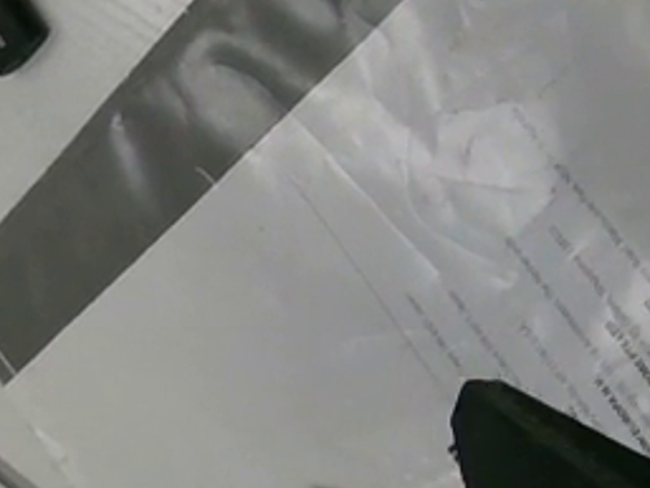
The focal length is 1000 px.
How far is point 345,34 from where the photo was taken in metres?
0.266

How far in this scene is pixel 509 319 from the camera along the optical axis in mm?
260

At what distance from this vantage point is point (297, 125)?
27.7cm

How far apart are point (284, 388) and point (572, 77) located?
0.119 meters

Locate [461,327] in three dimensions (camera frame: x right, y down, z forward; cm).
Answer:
(3.4, 2.2, 26.6)

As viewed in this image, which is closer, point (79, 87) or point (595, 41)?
point (595, 41)

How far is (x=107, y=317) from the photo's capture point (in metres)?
0.320

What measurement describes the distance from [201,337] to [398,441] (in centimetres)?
6.8

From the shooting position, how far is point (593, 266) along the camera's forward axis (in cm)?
24.8

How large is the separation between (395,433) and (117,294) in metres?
0.100

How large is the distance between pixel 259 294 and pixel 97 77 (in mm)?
87

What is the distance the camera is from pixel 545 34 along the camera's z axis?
9.56 inches

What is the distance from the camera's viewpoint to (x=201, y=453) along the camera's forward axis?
31.3cm

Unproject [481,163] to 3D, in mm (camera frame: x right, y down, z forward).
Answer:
(38, -20, 255)

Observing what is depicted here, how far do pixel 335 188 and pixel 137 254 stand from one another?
0.239 ft

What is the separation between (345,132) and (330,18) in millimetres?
30

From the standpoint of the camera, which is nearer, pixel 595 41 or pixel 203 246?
pixel 595 41

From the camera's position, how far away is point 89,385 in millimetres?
328

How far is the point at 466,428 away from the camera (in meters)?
0.149

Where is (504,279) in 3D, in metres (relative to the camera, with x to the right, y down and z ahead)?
(0.044, 0.009, 0.258)
